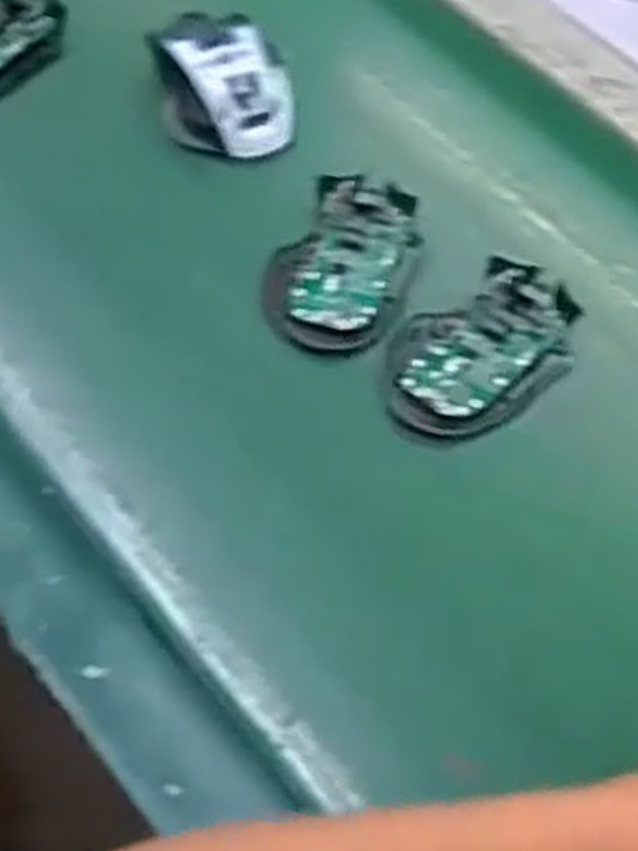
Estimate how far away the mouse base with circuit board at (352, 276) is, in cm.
63.7
